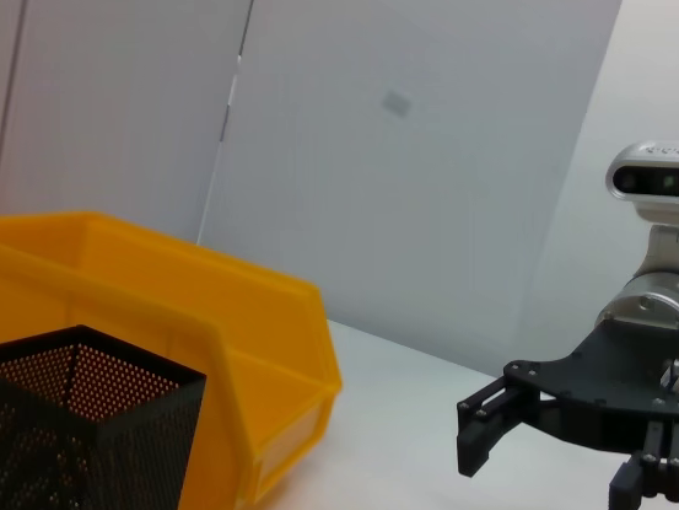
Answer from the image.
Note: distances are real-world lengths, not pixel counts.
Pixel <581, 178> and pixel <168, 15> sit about 166.4 centimetres from each other.
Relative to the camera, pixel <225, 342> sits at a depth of 36.3 centimetres.
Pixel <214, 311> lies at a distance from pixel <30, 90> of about 20.3 centimetres.
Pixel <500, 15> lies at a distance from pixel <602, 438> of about 55.1 centimetres.
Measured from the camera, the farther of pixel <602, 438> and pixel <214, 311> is pixel <214, 311>.
